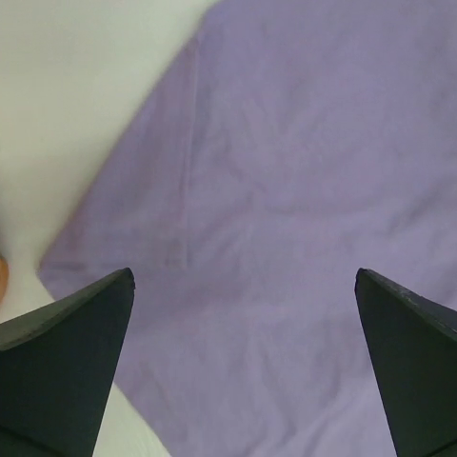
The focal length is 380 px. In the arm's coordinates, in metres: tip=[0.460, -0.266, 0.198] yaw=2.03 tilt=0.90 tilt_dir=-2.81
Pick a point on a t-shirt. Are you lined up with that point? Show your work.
T-shirt: at (318, 140)
Spot straight below the gripper: (212, 255)
Offset right in the image ≈ 0.095 m
Offset up in the image ≈ 0.104 m
Image right, in the arm's axes = (cos(yaw), sin(yaw)) = (cos(2.03), sin(2.03)) = (-0.443, 0.896)
Image up, in the arm's axes = (-sin(yaw), cos(yaw)) = (-0.896, -0.443)
Move = offset right · image right + offset up · image up = 0.095 · (-0.443, 0.896) + 0.104 · (-0.896, -0.443) = (-0.135, 0.039) m
Goal = tip + move = (0.460, -0.266) + (-0.135, 0.039) = (0.325, -0.227) m
Length of the move = √((-0.135)² + 0.039²) = 0.141 m
Lined up (within 0.02 m)? 0.141 ≥ 0.02, so no
